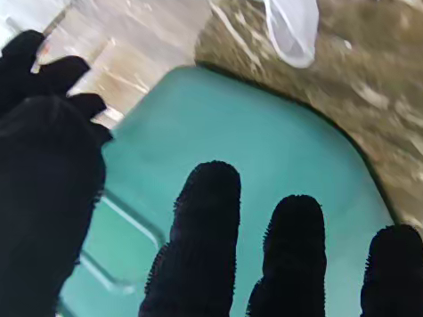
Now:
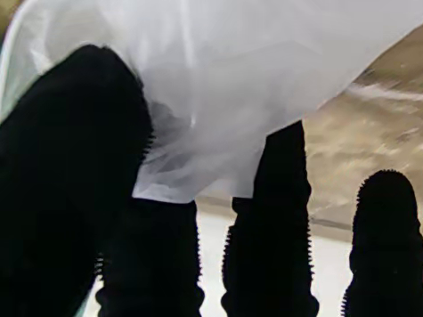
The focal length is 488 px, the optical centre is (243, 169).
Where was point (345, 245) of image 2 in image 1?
out of view
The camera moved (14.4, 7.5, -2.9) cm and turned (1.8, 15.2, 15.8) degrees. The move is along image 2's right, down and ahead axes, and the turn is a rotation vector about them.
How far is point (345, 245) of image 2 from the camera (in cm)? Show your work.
Same point in image 1: out of view, so can't triangulate
Depth by eye ≈ 53.5 cm
